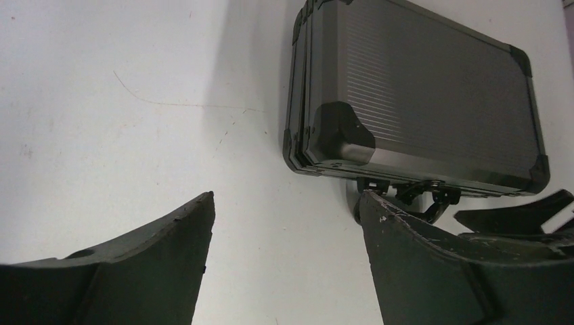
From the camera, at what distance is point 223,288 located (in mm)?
305

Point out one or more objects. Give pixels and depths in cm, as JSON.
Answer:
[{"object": "case", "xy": [419, 95], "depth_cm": 31.7}]

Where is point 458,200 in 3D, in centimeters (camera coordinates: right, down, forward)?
(23.0, 5.0, 39.3)

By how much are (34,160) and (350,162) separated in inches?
11.30

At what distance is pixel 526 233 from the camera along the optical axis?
0.341m

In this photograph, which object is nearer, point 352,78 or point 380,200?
point 380,200

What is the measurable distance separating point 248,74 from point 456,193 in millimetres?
304

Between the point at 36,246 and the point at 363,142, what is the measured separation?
30.3cm

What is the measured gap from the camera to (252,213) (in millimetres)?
329

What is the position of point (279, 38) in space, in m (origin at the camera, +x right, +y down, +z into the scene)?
(-0.013, -0.159, 0.373)

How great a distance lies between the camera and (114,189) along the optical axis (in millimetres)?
280

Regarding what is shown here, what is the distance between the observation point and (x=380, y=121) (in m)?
0.289

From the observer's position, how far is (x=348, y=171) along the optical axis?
1.050 feet

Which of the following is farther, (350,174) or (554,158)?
(554,158)

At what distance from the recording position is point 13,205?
0.818 ft

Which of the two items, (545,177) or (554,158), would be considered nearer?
(545,177)

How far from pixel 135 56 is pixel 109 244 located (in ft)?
0.922

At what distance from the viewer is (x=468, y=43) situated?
1.186 feet
